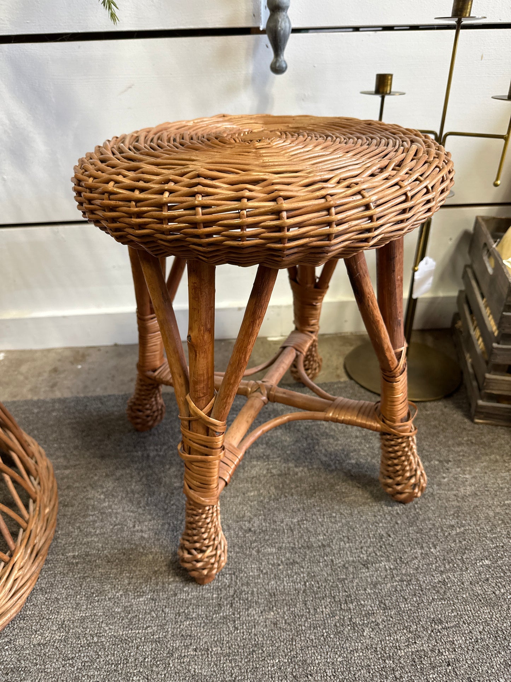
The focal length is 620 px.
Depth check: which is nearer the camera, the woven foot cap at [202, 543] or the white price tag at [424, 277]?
The woven foot cap
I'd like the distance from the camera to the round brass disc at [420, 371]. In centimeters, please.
Roughly 99.6 cm
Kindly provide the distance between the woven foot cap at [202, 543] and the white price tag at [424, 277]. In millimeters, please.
Roughly 513 mm
